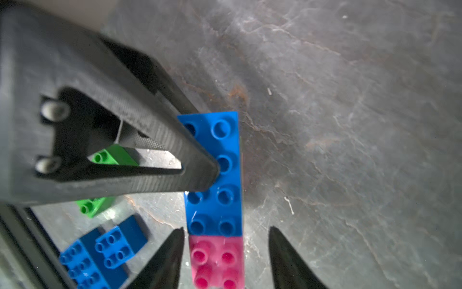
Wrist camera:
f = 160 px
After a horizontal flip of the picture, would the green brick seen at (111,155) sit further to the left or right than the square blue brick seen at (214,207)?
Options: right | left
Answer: right
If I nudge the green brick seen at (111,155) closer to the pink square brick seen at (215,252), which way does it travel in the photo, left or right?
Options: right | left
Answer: right
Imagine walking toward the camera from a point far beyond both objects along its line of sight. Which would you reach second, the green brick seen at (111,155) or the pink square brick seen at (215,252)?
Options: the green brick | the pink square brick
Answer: the pink square brick
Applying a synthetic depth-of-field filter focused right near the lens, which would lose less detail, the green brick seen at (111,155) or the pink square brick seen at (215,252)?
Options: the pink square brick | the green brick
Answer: the pink square brick
